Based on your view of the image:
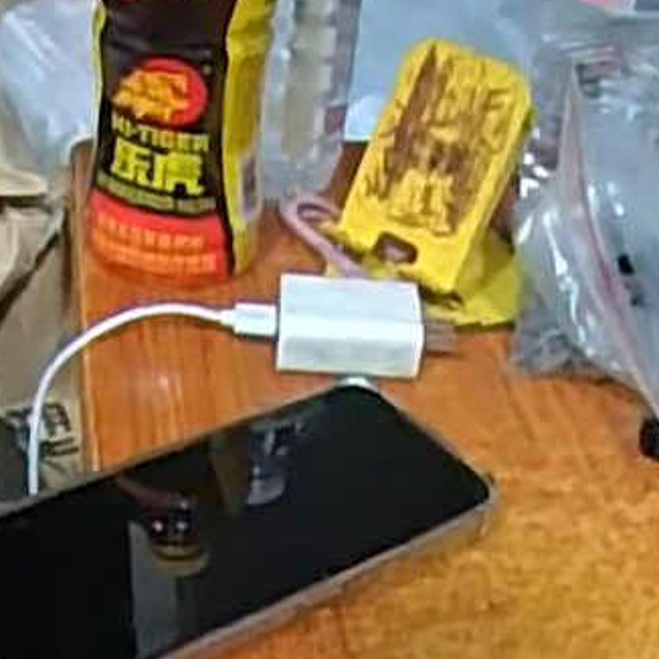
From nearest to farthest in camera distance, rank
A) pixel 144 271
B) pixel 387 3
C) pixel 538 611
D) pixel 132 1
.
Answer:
1. pixel 538 611
2. pixel 132 1
3. pixel 144 271
4. pixel 387 3

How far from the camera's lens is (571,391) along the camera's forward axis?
52.1 centimetres

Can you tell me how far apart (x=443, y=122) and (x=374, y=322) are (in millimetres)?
89

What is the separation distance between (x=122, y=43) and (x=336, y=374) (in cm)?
14.4

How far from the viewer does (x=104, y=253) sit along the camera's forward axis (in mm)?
552

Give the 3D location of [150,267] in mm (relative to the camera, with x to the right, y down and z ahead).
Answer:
(-70, -24, 549)

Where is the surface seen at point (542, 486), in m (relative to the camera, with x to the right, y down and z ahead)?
(0.072, 0.053, 0.474)

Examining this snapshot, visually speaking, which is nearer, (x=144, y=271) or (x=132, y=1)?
(x=132, y=1)

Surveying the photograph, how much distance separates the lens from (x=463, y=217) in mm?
532

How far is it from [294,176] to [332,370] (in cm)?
16.9

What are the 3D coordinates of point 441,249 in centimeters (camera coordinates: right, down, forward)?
(4.4, -3.1, 54.8)

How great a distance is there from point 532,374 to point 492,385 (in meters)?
0.02

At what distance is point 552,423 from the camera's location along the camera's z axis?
0.50 meters

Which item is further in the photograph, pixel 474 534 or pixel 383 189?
pixel 383 189

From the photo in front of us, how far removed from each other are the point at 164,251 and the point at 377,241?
0.09 m

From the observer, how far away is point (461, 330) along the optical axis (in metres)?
0.55

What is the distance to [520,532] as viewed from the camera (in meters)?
0.45

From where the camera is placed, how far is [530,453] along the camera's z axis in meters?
0.48

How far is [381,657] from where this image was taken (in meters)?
0.40

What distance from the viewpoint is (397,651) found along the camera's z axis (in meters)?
0.41

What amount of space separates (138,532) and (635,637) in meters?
0.28

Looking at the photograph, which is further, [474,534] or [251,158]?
[251,158]

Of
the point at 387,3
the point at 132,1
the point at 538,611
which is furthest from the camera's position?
the point at 387,3
